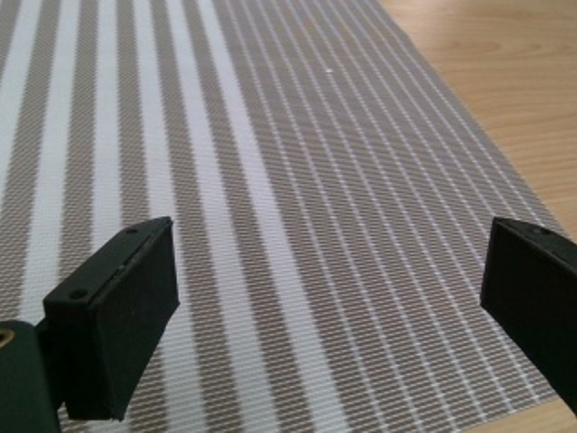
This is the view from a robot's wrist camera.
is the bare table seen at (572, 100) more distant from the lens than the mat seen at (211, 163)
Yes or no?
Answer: yes
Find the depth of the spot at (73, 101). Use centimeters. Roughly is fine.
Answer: Approximately 20 centimeters.
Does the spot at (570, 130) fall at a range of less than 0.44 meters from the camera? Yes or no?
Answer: yes
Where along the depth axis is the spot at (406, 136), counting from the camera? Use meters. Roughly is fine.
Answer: The camera is 0.23 meters from the spot at (406, 136).
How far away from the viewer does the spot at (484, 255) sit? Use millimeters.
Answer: Maybe 186 millimeters.
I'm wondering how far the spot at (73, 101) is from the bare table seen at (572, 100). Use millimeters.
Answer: The distance is about 348 millimeters.
